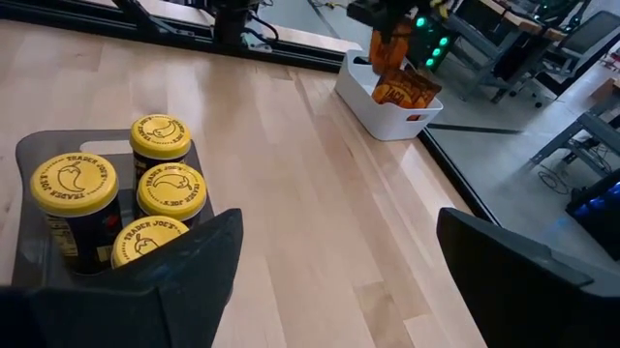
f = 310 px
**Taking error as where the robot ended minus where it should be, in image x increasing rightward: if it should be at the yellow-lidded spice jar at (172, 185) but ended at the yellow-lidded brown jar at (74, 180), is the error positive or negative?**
negative

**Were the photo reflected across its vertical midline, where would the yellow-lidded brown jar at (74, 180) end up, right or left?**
right

